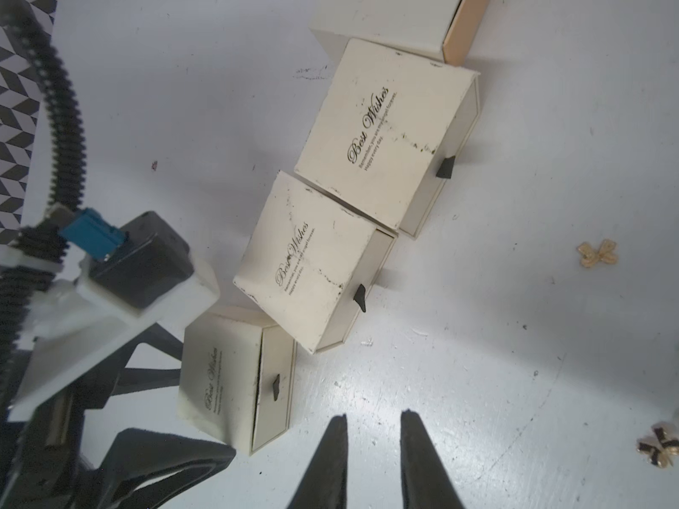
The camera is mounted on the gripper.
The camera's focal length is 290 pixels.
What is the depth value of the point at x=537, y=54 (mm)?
155 mm

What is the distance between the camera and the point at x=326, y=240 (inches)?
6 in

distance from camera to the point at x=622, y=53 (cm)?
14 cm

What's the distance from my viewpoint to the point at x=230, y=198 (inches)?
10 in

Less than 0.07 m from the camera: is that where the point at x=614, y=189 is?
no

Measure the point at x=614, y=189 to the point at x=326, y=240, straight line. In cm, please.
14 cm

